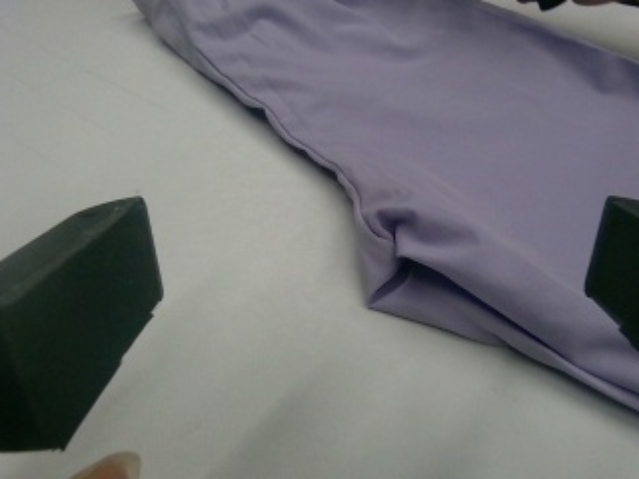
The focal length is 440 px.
Please tell me the depth of the point at x=634, y=128 as seen from the camera.
Seen from the camera, the point at x=634, y=128 lies at a depth of 9.2in.

As seen in the photo, which lies farther from the camera: the point at x=516, y=36 or the shorts at pixel x=486, y=128?
Between the point at x=516, y=36 and the shorts at pixel x=486, y=128, the object deeper in the scene is the point at x=516, y=36.

Let me check the distance from the point at x=634, y=128 to the shorts at pixel x=486, y=128.
The 3D distance between the point at x=634, y=128 and the shorts at pixel x=486, y=128 comes to 3.5in.

